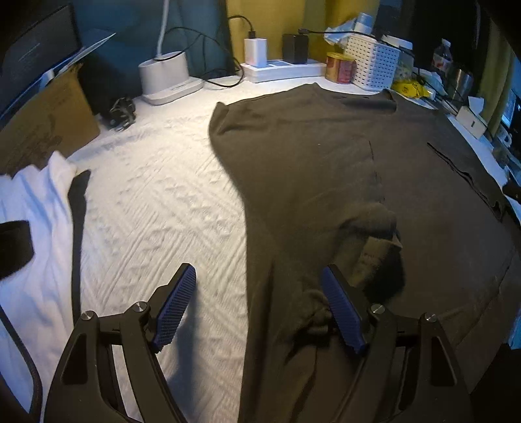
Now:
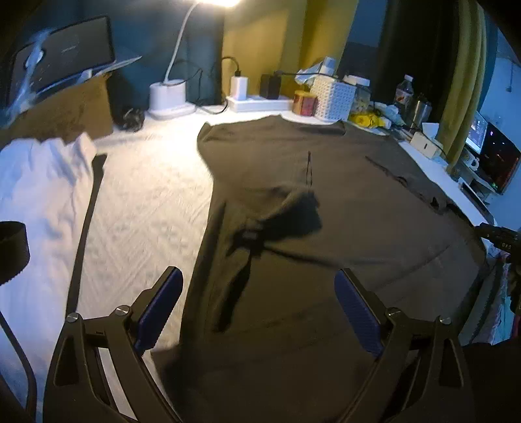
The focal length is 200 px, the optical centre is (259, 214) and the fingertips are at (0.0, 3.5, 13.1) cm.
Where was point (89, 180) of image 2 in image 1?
[65, 224]
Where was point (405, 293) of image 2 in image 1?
[470, 340]
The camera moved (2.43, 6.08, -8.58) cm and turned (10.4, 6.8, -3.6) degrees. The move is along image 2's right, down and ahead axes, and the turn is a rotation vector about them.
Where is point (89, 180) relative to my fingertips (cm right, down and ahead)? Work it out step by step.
Same point in image 1: (65, 224)
Lens distortion: too large to triangulate
Depth ≈ 18.0 cm
Right of the camera ≈ -21.4 cm
Down from the camera ≈ -4.3 cm
From the fingertips = (right, down, depth) − fingertips = (-21.4, -4.3, 18.0) − (0.0, 3.5, 13.1) = (-21.4, -7.8, 4.9) cm
Between the fingers? no
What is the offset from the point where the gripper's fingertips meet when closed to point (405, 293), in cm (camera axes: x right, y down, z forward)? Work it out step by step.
Same point in image 1: (470, 340)
Lens distortion: too large to triangulate
Depth ≈ 14.6 cm
Right of the camera ≈ 14.3 cm
Down from the camera ≈ 7.7 cm
From the fingertips = (right, down, depth) − fingertips = (14.3, 7.7, 14.6) − (0.0, 3.5, 13.1) = (14.3, 4.2, 1.5) cm
Between the fingers? no
